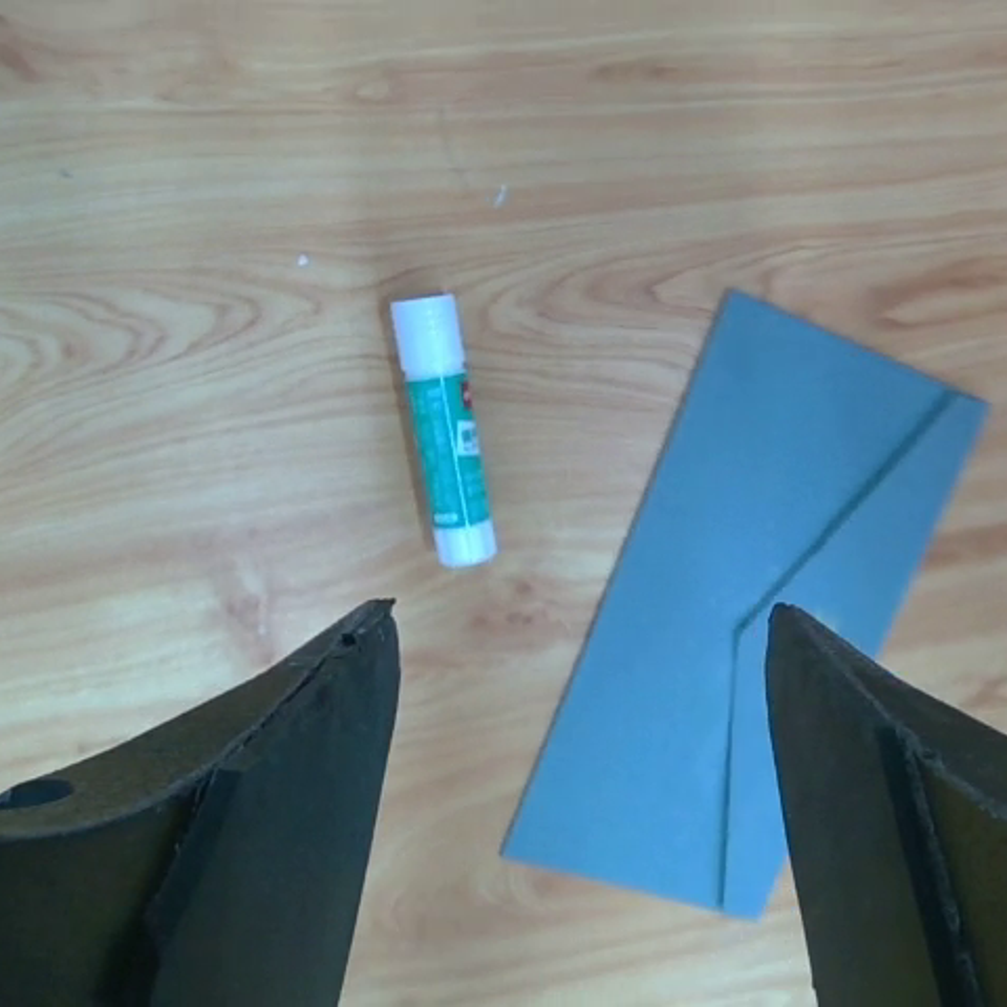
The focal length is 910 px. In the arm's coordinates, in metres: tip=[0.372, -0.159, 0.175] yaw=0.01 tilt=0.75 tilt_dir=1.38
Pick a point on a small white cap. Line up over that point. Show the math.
Small white cap: at (426, 326)
Going straight down, the gripper lands at: (492, 486)
Gap right in the image ≈ -0.021 m
Gap up in the image ≈ 0.052 m
Image right, in the arm's axes = (cos(yaw), sin(yaw)) = (cos(0.01), sin(0.01)) = (1.000, 0.010)
Image up, in the arm's axes = (-sin(yaw), cos(yaw)) = (-0.010, 1.000)
Move = gap right * image right + gap up * image up = -0.021 * (1.000, 0.010) + 0.052 * (-0.010, 1.000) = (-0.022, 0.052) m
New position = tip + move = (0.372, -0.159) + (-0.022, 0.052) = (0.350, -0.107) m
Distance to move = sqrt((-0.022)^2 + 0.052^2) = 0.056 m
Lined up before the move (within 0.02 m)? 0.056 >= 0.02, so no
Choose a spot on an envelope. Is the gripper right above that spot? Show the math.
Envelope: at (823, 439)
Going straight down, the gripper lands at: (492, 486)
Gap right in the image ≈ 0.117 m
Gap up in the image ≈ 0.017 m
Image right, in the arm's axes = (cos(yaw), sin(yaw)) = (cos(0.01), sin(0.01)) = (1.000, 0.010)
Image up, in the arm's axes = (-sin(yaw), cos(yaw)) = (-0.010, 1.000)
Move = gap right * image right + gap up * image up = 0.117 * (1.000, 0.010) + 0.017 * (-0.010, 1.000) = (0.117, 0.018) m
New position = tip + move = (0.372, -0.159) + (0.117, 0.018) = (0.489, -0.141) m
Distance to move = sqrt(0.117^2 + 0.018^2) = 0.118 m
Lined up (within 0.02 m)? 0.118 >= 0.02, so no
